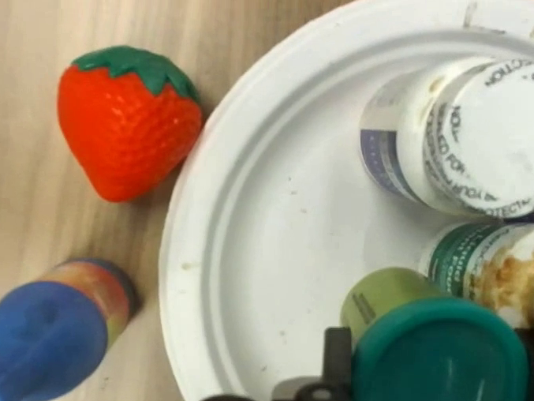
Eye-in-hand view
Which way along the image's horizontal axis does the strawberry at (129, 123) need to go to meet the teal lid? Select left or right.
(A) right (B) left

(A) right

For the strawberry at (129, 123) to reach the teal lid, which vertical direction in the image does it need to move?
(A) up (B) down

(B) down

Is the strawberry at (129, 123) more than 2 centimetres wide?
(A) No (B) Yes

(B) Yes

